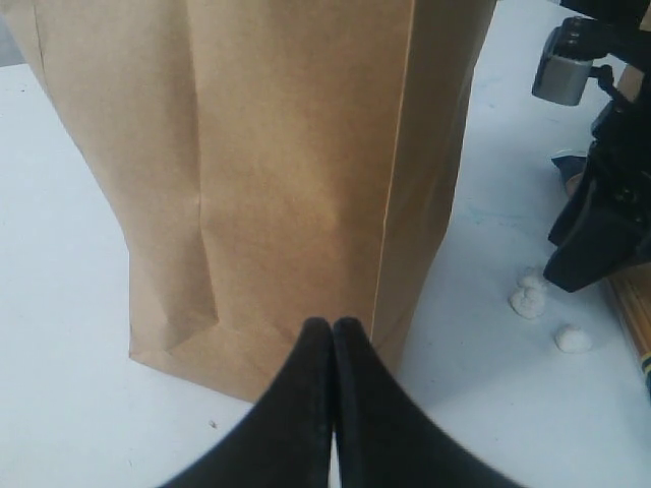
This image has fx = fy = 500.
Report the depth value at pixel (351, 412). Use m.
Roughly 0.077m from the viewpoint.
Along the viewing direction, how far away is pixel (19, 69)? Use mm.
It's 576mm away.
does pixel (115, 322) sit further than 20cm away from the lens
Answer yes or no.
Yes.
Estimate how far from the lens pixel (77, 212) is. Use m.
Maybe 0.400m.
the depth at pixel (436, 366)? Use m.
I'd say 0.308m.
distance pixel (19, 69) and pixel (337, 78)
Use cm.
Roughly 55.4cm in a straight line.
